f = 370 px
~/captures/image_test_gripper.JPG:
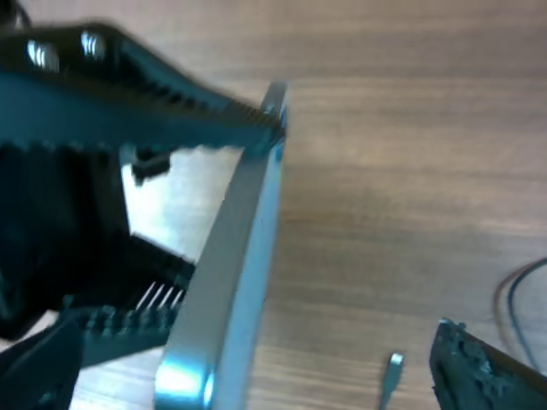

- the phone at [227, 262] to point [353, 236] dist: 0.316 metres
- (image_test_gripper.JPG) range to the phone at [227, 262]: 0.060 metres
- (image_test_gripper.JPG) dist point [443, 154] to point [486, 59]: 0.107 metres
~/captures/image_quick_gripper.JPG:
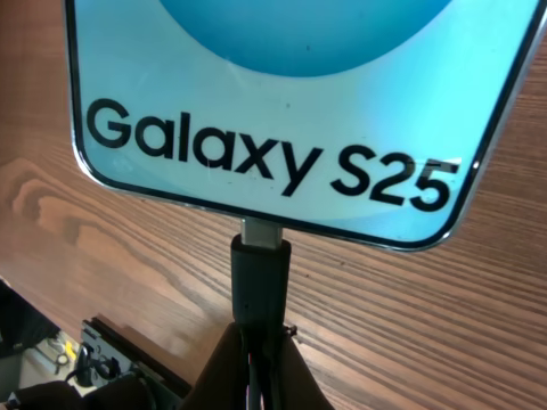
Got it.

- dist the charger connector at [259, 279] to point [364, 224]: 0.030 metres
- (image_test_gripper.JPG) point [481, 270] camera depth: 0.343 metres
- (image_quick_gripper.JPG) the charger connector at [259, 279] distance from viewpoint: 0.082 metres
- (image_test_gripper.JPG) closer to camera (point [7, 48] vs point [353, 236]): Point [7, 48]
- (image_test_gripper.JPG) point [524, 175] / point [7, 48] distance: 0.399 metres
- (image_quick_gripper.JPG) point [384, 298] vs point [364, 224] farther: Point [384, 298]
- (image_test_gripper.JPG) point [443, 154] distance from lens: 0.364 metres
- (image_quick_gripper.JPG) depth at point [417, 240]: 0.061 metres
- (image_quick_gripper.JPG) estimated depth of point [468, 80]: 0.052 metres
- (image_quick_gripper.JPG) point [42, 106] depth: 0.570 metres
